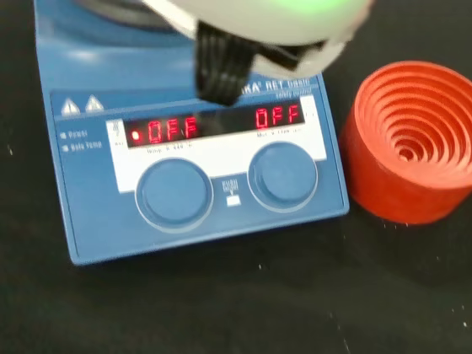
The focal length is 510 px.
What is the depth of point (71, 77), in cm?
28.2
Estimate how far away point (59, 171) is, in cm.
27.3
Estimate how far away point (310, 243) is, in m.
0.32
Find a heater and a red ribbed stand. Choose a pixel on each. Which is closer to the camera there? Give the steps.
Heater: at (195, 168), depth: about 28.6 cm
Red ribbed stand: at (426, 140), depth: about 35.1 cm
Comparison: 28.6 < 35.1
Closer to the camera: heater
